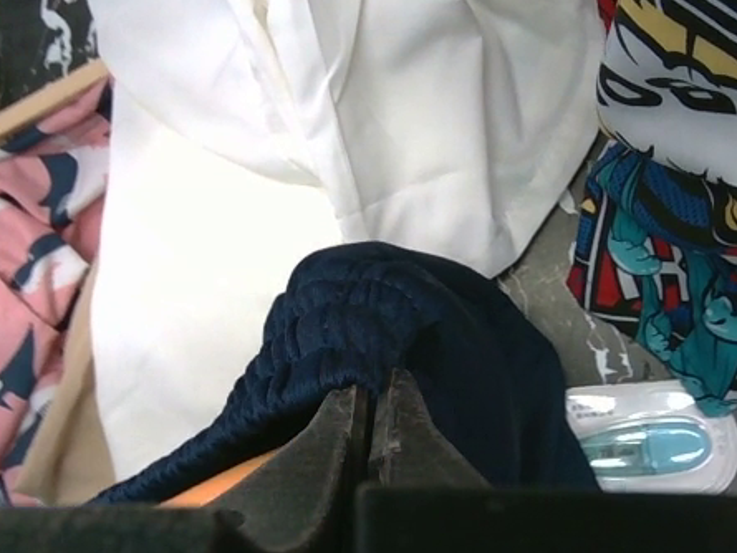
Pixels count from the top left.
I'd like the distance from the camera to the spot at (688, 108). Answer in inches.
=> 9 in from the camera.
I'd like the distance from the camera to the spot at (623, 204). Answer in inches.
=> 13 in from the camera.
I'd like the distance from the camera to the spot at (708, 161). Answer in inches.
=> 9 in from the camera.
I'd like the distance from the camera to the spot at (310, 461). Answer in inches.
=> 4 in from the camera.
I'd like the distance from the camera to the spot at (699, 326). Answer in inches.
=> 14 in from the camera.
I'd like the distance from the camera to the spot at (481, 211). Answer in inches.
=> 15 in from the camera.
